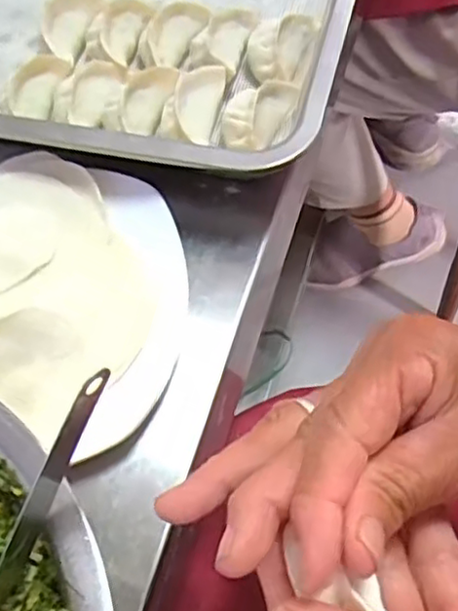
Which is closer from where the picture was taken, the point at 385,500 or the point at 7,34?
the point at 385,500

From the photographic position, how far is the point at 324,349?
104.3 centimetres

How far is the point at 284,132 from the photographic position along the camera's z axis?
0.410 m

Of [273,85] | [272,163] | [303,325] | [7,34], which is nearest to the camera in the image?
[272,163]

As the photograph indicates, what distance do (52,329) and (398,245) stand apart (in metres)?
0.726

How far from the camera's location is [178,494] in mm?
241

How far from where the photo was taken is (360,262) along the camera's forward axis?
3.305 feet

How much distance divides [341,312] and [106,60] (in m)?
0.673

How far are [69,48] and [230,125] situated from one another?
120mm

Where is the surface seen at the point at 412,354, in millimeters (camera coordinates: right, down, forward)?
(59, 16, 215)

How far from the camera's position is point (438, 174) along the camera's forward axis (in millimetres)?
1058

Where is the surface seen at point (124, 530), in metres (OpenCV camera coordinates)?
(-0.050, 0.108, 0.318)

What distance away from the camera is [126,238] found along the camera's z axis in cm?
37.7

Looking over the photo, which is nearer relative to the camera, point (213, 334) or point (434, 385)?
point (434, 385)

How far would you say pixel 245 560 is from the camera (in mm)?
202

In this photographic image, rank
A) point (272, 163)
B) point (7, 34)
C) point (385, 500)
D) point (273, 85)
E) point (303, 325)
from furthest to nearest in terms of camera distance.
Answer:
1. point (303, 325)
2. point (7, 34)
3. point (273, 85)
4. point (272, 163)
5. point (385, 500)

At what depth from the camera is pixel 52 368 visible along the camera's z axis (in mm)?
339

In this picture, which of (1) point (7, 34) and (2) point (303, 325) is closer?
(1) point (7, 34)

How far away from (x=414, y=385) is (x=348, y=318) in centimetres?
83.2

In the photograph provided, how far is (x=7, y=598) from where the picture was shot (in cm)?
25.2

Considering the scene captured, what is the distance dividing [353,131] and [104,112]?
15.45 inches

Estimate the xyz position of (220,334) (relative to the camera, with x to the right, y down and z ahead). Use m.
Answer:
(-0.004, 0.017, 0.369)

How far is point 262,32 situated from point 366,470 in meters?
0.301
